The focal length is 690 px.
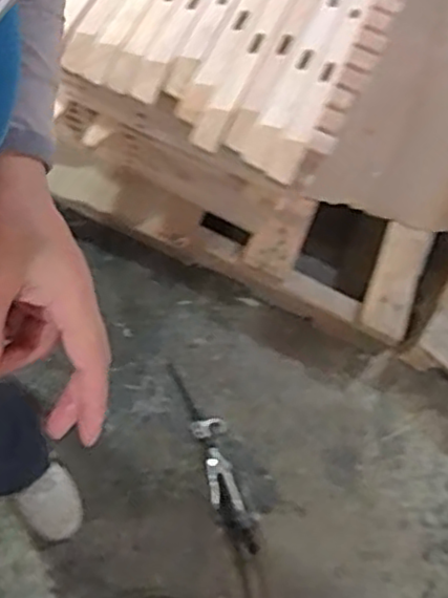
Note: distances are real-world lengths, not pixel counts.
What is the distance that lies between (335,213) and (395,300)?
0.25 m

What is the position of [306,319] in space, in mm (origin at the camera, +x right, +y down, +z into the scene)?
(155, 31, 1383)

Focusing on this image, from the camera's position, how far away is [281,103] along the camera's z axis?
2.899 feet

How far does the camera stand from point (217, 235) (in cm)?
127.9

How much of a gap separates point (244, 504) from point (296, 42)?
0.77 m

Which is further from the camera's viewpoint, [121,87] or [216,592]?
[216,592]

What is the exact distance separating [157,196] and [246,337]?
315 mm

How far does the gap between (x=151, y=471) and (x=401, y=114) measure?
2.814 ft

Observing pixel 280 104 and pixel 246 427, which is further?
pixel 246 427

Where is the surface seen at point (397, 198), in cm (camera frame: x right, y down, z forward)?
(32.9, -19.8, 135.9)

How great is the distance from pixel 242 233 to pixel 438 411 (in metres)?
0.49

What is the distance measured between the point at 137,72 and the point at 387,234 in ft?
2.08

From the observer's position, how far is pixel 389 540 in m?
1.30

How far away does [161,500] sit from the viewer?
126.2cm

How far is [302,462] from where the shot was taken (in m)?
1.31

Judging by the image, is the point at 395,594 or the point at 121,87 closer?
the point at 121,87

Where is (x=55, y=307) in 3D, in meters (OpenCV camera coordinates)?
(-0.080, 0.004, 0.325)

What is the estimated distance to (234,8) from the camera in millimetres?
923

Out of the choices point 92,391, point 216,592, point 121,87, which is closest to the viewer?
point 92,391

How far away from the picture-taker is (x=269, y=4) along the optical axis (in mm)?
936

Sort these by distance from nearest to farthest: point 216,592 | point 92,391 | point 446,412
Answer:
point 92,391 < point 216,592 < point 446,412

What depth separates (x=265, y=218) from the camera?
1285 millimetres

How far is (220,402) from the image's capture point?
1.31 metres
